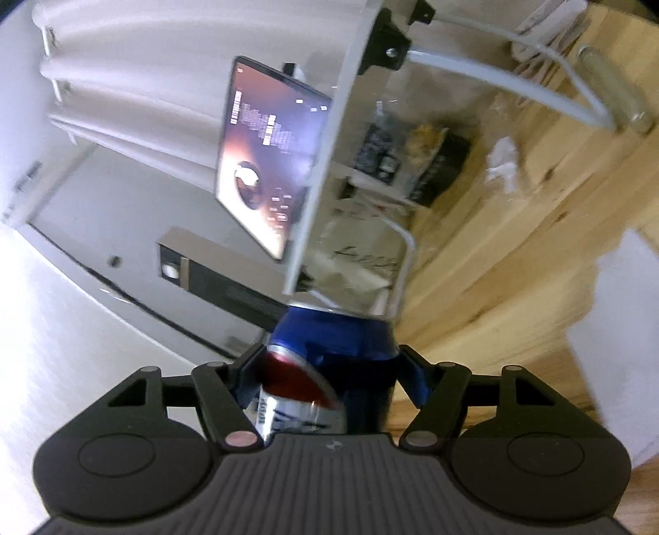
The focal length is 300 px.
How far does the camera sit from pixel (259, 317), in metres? 0.685 metres
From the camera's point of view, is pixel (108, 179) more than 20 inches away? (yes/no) yes
